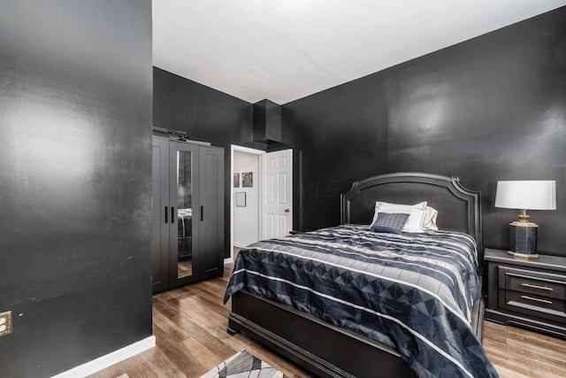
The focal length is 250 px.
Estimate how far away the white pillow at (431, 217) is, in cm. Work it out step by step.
Edge pixels: (427, 205), (426, 229)
Real span ≈ 29.3 cm
Span in the image = √((427 − 426)² + (229 − 205)²) = 24 px
Distance from the camera = focal length × real span ÷ span in the image = 250 × 29.3 ÷ 24 = 305.2 cm
